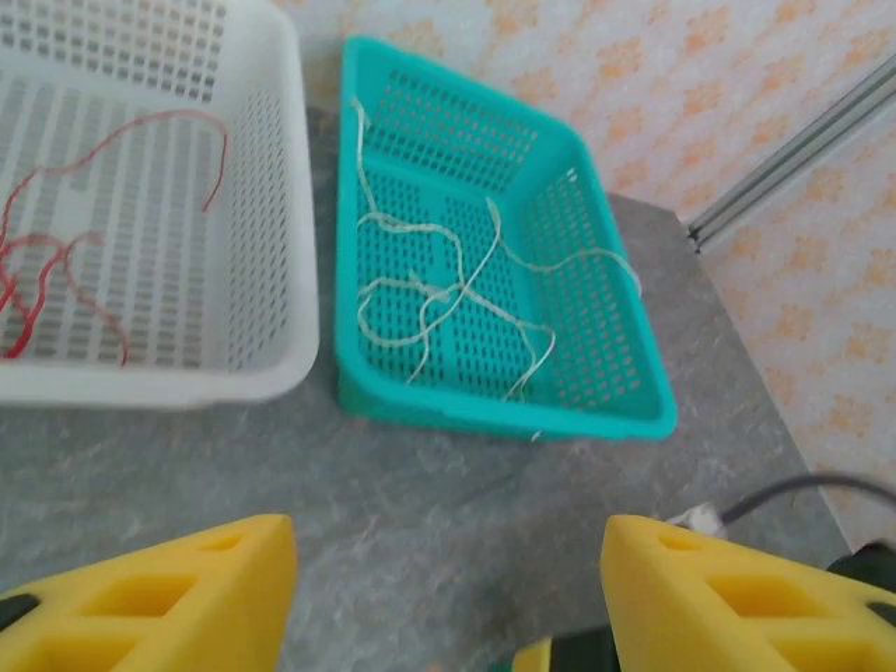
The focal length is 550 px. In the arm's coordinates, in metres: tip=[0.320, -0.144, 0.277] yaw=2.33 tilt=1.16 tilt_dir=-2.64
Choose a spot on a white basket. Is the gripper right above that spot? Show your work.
White basket: at (298, 280)
Spot straight below the gripper: below the picture
Gap right in the picture ≈ -0.008 m
Gap up in the picture ≈ 0.179 m
Picture right, in the arm's axes = (cos(yaw), sin(yaw)) = (cos(2.33), sin(2.33)) = (-0.688, 0.725)
Picture up, in the arm's axes = (-sin(yaw), cos(yaw)) = (-0.725, -0.688)
Move = gap right × picture right + gap up × picture up = -0.008 × (-0.688, 0.725) + 0.179 × (-0.725, -0.688) = (-0.124, -0.129) m
Target = tip + move = (0.320, -0.144) + (-0.124, -0.129) = (0.196, -0.273) m
Length of the move = √((-0.124)² + (-0.129)²) = 0.179 m
Lined up (within 0.02 m)? 0.179 ≥ 0.02, so no
